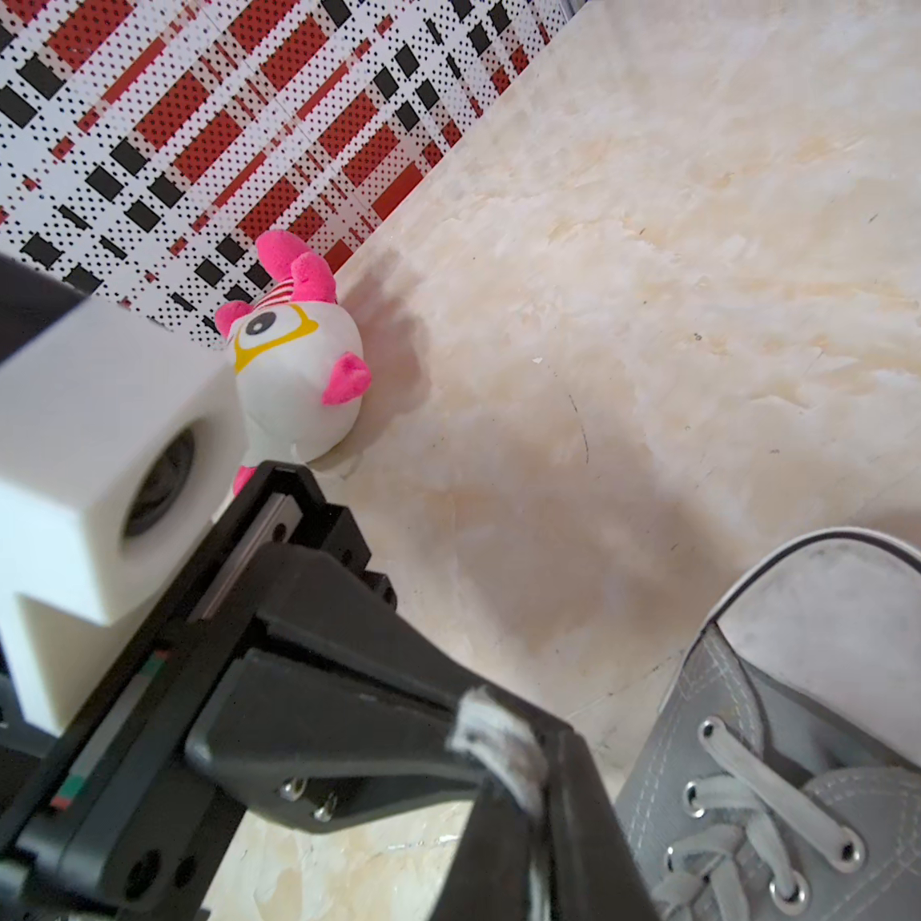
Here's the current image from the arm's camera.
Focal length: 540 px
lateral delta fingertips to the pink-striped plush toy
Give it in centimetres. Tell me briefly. 15.8 cm to the left, approximately.
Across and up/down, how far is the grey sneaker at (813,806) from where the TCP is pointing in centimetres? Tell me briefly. 6.9 cm to the right and 4.2 cm down.
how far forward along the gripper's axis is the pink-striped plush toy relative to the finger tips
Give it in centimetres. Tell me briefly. 28.7 cm in the pointing direction.
